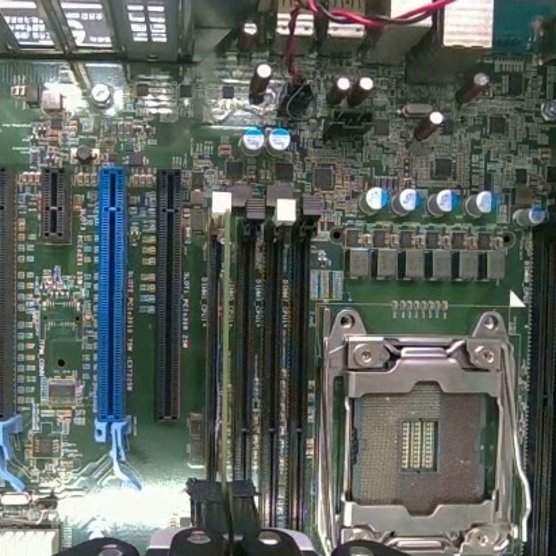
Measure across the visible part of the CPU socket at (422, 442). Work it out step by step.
Physical span ~ 7.6 cm
Opposite edges: (317, 439), (518, 445)
Apparent span = sqrt((518 - 317)**2 + (445 - 439)**2) = 201 px
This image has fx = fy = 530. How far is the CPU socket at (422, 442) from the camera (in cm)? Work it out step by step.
Depth = focal length * physical span / apparent span = 530 * 7.6 / 201 = 20.0 cm
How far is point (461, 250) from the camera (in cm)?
19.7
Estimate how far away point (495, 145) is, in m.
0.20
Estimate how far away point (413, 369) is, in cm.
19.6
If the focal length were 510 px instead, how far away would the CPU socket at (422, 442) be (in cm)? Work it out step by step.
Depth = focal length * physical span / apparent span = 510 * 7.6 / 201 = 19.3 cm
